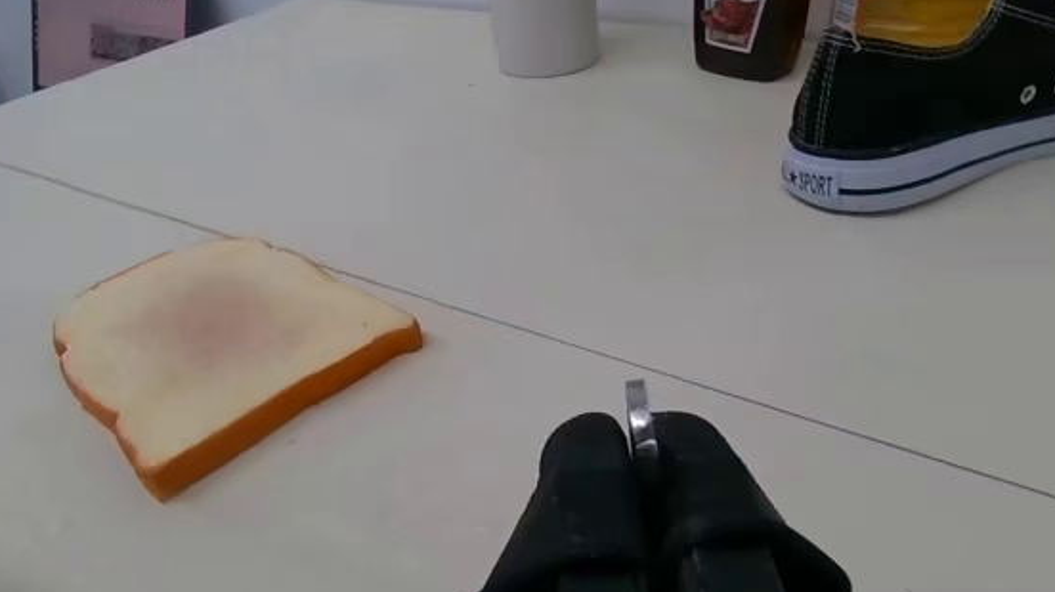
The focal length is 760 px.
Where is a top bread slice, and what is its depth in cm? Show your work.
Location: (197, 350)
Edge pixels: (94, 415), (327, 274)
Size in the image = sqrt((327 - 94)^2 + (415 - 274)^2) = 272 px
Real size ≈ 11.0 cm
Distance = focal length * real size / size in the image = 760 * 11.0 / 272 = 30.7 cm
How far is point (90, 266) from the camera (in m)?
0.394
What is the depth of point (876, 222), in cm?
36.2
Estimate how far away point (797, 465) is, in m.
0.244
